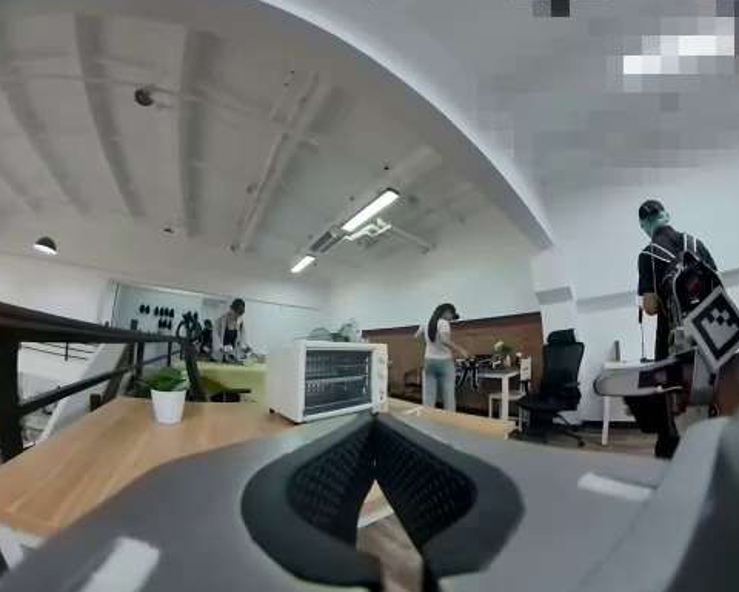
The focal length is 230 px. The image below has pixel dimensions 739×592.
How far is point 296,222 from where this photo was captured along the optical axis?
463.3 centimetres

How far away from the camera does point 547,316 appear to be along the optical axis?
2.437 m

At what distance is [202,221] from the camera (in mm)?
4569

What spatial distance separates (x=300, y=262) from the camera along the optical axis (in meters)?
5.155

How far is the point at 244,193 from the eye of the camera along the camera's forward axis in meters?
3.633

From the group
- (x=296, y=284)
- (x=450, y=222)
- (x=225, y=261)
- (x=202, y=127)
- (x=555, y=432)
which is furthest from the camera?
(x=296, y=284)

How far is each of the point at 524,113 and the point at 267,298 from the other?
6339mm

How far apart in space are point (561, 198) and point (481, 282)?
1654mm

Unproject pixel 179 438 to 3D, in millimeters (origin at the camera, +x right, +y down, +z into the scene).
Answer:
(-480, 356, 431)

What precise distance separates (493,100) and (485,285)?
2.422 m

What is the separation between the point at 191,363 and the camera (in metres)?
1.061

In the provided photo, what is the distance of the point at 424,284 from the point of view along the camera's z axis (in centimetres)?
423.9

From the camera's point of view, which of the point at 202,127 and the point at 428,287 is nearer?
the point at 202,127

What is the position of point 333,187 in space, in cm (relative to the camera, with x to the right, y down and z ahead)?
(-59.3, -177.7, 357.8)

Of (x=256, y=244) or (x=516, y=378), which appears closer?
(x=516, y=378)

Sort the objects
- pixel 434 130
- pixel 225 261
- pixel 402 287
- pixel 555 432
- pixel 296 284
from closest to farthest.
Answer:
pixel 434 130 < pixel 555 432 < pixel 402 287 < pixel 225 261 < pixel 296 284

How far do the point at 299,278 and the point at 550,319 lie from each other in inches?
235.74

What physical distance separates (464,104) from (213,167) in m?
3.676

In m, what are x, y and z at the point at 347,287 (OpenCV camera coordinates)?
(-0.616, -0.235, 6.341)

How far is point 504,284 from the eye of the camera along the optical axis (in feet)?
9.995

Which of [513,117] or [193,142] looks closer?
[513,117]

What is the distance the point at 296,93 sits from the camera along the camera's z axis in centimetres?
194.9

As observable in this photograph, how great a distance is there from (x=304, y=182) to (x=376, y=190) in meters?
1.192
